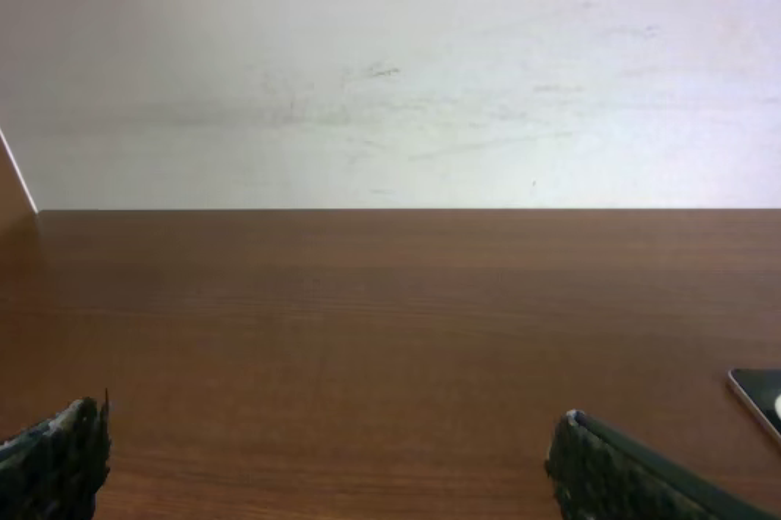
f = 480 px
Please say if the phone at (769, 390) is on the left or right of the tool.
Right.

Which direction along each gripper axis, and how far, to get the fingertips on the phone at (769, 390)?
Right 288 mm / down 141 mm / forward 176 mm.

